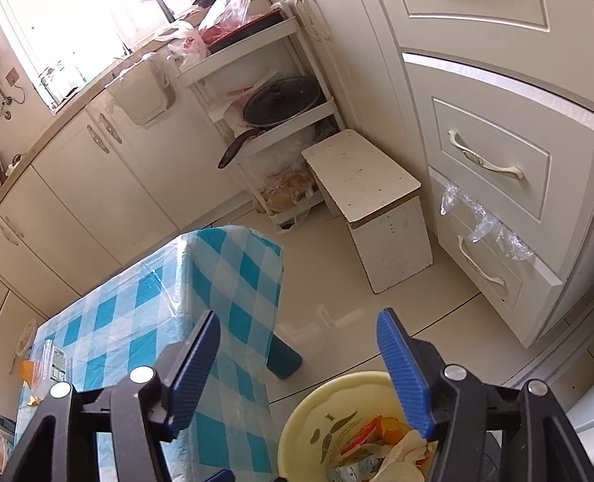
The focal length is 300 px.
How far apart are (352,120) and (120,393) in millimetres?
861

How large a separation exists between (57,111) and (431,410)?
1.899 m

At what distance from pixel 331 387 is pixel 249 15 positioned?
97.2 cm

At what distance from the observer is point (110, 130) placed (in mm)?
869

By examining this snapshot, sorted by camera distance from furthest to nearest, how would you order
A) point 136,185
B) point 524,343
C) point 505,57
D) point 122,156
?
point 136,185 → point 122,156 → point 524,343 → point 505,57

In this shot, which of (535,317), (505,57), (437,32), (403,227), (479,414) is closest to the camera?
(479,414)

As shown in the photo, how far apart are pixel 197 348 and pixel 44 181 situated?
4.281ft

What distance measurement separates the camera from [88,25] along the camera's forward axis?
3.151ft

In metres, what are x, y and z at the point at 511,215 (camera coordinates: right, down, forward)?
(0.282, -0.033, 0.320)

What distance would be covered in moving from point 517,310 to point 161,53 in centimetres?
111.9

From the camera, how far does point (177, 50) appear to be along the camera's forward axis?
68.7 centimetres

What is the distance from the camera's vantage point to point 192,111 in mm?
926

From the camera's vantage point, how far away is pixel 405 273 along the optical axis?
698mm

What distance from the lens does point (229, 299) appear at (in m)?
0.475

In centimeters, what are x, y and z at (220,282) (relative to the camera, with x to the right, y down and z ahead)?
(-12.3, 6.7, 46.6)

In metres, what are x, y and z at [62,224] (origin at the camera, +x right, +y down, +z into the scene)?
(-1.028, -0.072, 1.016)

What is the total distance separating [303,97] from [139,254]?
0.961 metres

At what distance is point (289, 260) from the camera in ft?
3.040

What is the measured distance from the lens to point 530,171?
24.5cm

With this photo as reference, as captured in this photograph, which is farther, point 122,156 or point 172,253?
point 122,156

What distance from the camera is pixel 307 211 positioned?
3.345ft

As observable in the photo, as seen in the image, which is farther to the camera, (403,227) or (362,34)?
(403,227)

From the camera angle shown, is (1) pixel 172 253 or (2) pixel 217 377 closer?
(2) pixel 217 377
